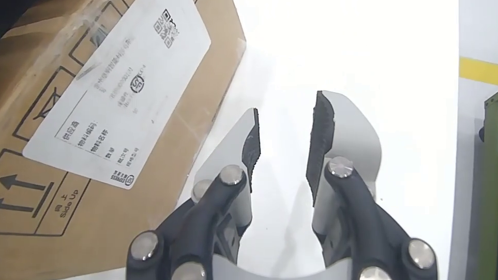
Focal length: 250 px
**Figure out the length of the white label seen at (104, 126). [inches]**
Approx. 5.3 inches

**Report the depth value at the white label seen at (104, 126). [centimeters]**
Approx. 13.9 centimeters

